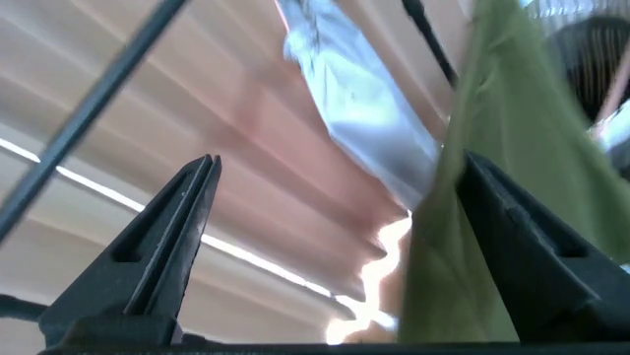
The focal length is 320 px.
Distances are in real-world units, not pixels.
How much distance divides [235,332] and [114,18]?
0.79 metres

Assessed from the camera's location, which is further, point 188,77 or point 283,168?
point 283,168

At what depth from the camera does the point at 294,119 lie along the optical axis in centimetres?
80.1

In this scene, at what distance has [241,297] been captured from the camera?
2.855 ft

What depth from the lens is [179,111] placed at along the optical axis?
0.65 meters

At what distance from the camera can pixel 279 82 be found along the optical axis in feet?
2.47

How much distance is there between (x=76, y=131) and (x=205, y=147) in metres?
0.35

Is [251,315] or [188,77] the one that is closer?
[188,77]

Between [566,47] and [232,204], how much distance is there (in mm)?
941

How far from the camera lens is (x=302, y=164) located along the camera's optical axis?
2.846ft

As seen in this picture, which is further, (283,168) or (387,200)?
(387,200)

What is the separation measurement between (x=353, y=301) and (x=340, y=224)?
0.31 meters

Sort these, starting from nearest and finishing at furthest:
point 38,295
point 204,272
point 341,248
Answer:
point 38,295, point 204,272, point 341,248

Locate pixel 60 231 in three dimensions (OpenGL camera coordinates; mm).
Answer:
(-484, -111, -606)

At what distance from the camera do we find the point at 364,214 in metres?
1.04

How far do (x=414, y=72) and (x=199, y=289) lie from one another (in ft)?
2.92

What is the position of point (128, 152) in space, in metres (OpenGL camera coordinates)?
(-0.359, 0.042, -0.622)

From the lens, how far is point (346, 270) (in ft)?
3.50

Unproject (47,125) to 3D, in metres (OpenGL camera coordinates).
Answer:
(-0.449, 0.081, -0.537)

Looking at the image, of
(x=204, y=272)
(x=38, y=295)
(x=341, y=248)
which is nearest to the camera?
(x=38, y=295)

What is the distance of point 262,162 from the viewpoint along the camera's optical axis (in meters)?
0.80

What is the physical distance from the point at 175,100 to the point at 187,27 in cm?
14.1

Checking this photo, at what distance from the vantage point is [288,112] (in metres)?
0.79
